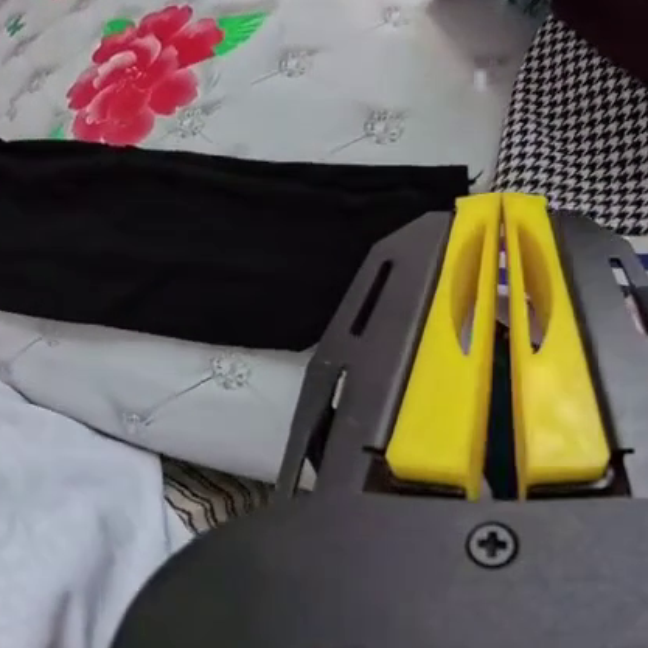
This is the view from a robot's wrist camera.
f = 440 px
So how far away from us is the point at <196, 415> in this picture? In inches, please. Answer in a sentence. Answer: The camera is 14.7 in from the point at <196, 415>.
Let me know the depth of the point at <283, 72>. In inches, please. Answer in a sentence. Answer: Its depth is about 15.9 in.
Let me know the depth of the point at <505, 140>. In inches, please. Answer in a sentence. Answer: That's 12.1 in.
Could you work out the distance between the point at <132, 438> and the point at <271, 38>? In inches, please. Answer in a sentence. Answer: It's about 16.6 in.
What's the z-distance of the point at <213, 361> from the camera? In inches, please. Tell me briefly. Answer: Depth: 14.7 in.
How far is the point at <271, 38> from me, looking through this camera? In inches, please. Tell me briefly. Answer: About 16.5 in from the camera.
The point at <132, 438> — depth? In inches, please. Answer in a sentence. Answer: I'd estimate 15.8 in.
